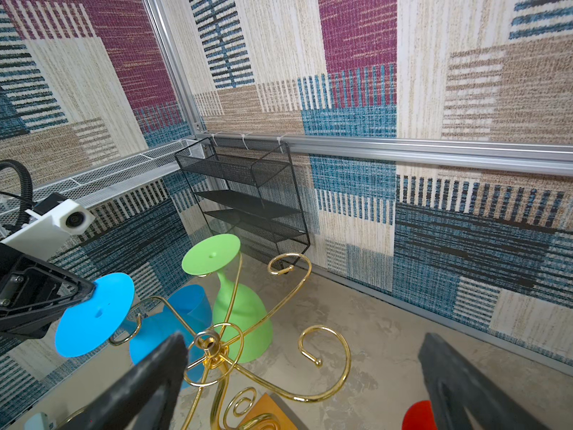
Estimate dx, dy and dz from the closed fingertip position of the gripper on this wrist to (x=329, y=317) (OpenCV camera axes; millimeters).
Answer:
(103, 191, 511)

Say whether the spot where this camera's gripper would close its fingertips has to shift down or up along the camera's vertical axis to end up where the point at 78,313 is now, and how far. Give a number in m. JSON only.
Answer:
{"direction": "down", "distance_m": 0.042}

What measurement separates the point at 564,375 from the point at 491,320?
0.404 ft

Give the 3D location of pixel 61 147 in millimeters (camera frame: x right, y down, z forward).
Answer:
(-523, -146, 603)

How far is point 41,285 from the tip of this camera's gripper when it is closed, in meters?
0.321

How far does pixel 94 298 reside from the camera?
10.53 inches

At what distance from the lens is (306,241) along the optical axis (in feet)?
2.331

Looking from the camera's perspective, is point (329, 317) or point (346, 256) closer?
point (329, 317)

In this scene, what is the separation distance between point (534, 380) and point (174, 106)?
105.7 centimetres

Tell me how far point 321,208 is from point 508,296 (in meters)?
0.437

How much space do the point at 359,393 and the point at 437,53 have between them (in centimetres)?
56.4

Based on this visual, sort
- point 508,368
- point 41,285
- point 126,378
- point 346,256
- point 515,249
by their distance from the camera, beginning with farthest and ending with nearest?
point 346,256
point 508,368
point 515,249
point 41,285
point 126,378

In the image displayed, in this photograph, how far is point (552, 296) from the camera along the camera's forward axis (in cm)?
40.2

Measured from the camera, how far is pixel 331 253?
2.356ft

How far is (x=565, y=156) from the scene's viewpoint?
0.905 feet

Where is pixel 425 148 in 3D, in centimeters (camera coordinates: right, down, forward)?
(22.9, -10.2, 37.8)

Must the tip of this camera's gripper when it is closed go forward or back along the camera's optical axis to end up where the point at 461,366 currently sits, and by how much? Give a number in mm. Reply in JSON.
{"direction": "back", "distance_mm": 24}

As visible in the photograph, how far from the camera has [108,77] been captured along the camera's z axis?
0.640m

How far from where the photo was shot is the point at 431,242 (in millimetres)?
504

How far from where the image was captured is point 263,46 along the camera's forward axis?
52.1cm

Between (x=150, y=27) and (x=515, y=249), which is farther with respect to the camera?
(x=150, y=27)

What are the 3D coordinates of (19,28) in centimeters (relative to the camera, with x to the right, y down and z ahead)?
(-53.2, -34.8, 52.2)

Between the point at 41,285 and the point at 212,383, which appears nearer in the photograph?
the point at 212,383

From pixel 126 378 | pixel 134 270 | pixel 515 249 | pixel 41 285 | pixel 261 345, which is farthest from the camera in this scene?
pixel 134 270

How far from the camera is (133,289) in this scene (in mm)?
264

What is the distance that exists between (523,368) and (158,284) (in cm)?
96.5

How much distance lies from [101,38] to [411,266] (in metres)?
0.908
